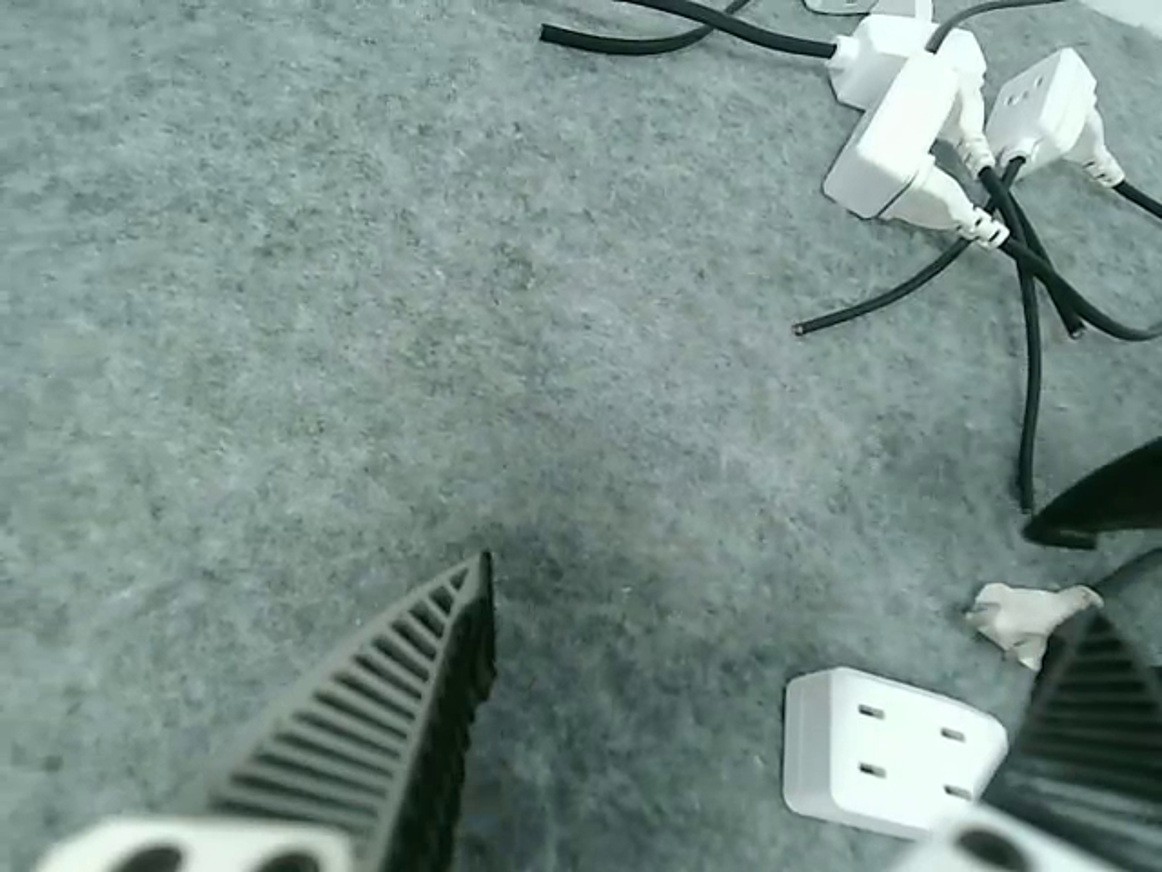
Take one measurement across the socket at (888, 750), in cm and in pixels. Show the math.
Physical size ~ 3.2 cm
Edge pixels: (868, 830), (905, 683)
Apparent size = sqrt((905 - 868)**2 + (830 - 683)**2) = 152 px
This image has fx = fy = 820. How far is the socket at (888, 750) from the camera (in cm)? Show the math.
Depth = focal length * physical size / apparent size = 820 * 3.2 / 152 = 17.3 cm
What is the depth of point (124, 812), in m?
0.14
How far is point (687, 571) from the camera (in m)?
0.20
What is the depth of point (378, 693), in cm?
9.4
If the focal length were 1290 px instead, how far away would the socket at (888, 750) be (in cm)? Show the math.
Depth = focal length * physical size / apparent size = 1290 * 3.2 / 152 = 27.2 cm
